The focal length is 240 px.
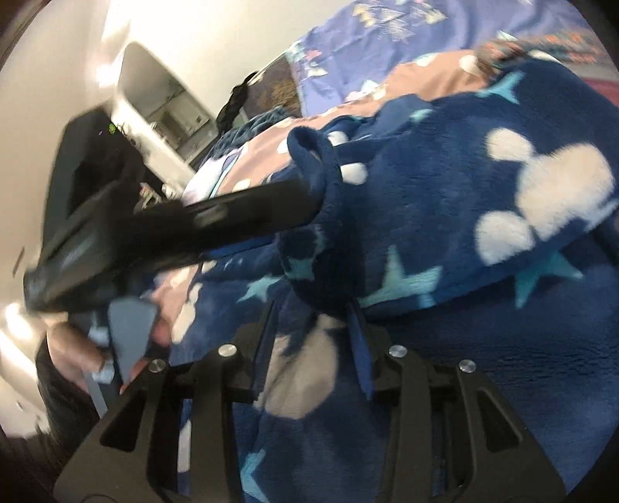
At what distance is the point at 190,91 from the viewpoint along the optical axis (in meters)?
1.507

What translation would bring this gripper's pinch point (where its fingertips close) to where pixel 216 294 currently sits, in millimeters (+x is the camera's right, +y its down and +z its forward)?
(-109, 19, 125)

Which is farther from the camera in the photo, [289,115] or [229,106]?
[229,106]

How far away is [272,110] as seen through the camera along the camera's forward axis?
42.24 inches

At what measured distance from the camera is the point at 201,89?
1.458m

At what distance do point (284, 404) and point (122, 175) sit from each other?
155mm

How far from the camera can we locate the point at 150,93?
2.189 m

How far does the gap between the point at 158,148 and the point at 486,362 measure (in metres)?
3.398

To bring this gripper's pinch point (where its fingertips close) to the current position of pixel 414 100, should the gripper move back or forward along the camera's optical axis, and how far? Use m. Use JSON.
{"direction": "forward", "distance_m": 0.108}

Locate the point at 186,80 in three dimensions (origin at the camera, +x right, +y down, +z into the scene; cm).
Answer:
(-103.8, -138.8, 141.9)

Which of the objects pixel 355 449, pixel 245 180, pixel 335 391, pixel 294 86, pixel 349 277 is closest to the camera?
pixel 355 449

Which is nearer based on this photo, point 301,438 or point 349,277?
point 301,438

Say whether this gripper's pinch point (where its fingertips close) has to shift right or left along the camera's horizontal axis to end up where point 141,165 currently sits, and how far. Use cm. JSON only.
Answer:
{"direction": "left", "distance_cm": 11.6}

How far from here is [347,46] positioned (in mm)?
739

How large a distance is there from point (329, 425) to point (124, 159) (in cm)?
17.6

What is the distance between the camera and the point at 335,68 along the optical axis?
830 millimetres

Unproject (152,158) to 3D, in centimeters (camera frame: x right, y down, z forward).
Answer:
(-218.5, -122.4, 259.2)

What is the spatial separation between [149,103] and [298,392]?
12.483ft

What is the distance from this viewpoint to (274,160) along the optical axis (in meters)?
0.679

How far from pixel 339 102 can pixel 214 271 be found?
84.8 cm

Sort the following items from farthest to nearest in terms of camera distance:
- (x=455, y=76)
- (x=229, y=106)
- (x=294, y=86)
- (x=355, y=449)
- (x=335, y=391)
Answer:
(x=229, y=106) → (x=294, y=86) → (x=455, y=76) → (x=335, y=391) → (x=355, y=449)

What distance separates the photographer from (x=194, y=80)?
1.399 metres

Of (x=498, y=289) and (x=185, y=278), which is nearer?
(x=498, y=289)

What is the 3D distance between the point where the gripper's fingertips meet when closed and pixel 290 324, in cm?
2.9

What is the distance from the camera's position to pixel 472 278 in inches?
3.65

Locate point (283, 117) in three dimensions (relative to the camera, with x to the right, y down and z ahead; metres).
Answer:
(-0.135, -0.638, 1.048)

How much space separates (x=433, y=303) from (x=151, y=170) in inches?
146.49
